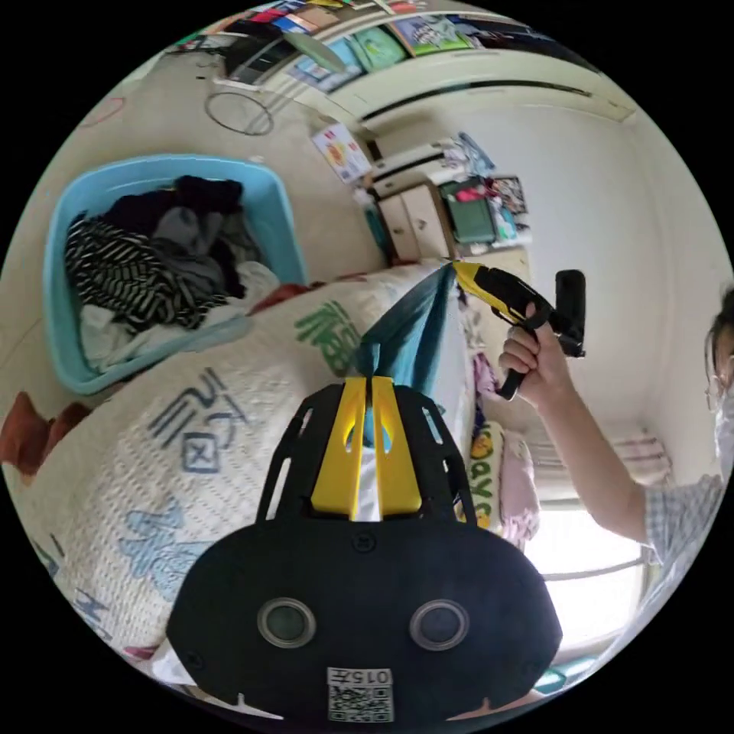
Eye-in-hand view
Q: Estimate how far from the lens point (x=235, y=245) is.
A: 46.6 centimeters.
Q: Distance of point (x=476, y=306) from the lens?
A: 157.1 centimeters.
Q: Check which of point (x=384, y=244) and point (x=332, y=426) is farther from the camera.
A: Point (x=384, y=244).
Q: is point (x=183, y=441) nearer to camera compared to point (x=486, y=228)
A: Yes.
